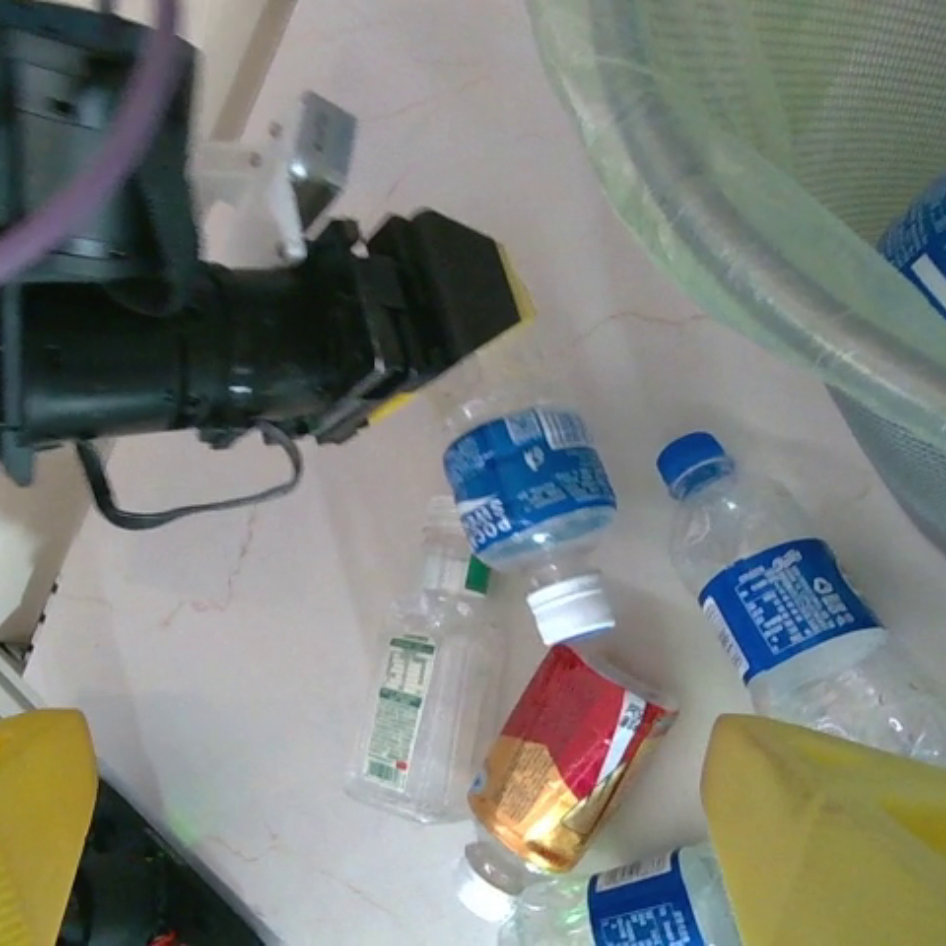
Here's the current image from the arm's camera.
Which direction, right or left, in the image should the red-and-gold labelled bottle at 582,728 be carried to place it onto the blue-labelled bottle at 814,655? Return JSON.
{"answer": "right"}
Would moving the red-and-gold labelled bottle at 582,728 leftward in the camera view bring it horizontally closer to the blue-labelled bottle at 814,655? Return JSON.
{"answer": "no"}
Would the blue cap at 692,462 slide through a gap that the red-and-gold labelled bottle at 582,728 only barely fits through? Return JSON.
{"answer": "yes"}
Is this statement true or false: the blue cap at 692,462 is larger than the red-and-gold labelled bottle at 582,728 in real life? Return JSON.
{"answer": "false"}
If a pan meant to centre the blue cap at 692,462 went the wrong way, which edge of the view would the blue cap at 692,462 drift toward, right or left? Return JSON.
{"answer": "right"}
